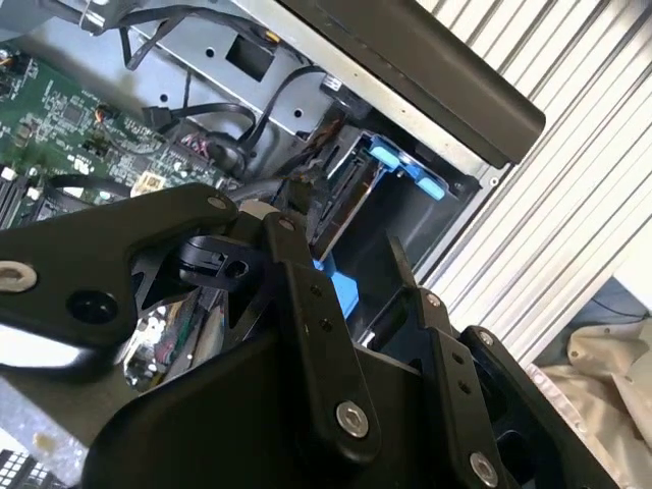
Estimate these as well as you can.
**whether point (485, 199) is farther from the viewer than point (263, 340)
Write 1 for yes and 0 for no.**
1

**whether point (174, 70) is farther from the viewer than point (84, 356)
Write 1 for yes and 0 for no.**
1

**whether point (326, 428) is farther from the viewer than point (525, 175)
Write 1 for yes and 0 for no.**
0

**Now find how far point (174, 70) is from point (525, 175). A rough figure will do.**
329 millimetres

**How far is point (451, 392) from where the picture was taken? A rough figure will do.**
81 millimetres

**Give the 3D distance separating point (263, 340) and point (485, 199). A rough figure will do.**
170 millimetres

**Based on this photo, what's the distance between point (326, 428) and point (84, 356)? A rough figure will do.**
38 millimetres

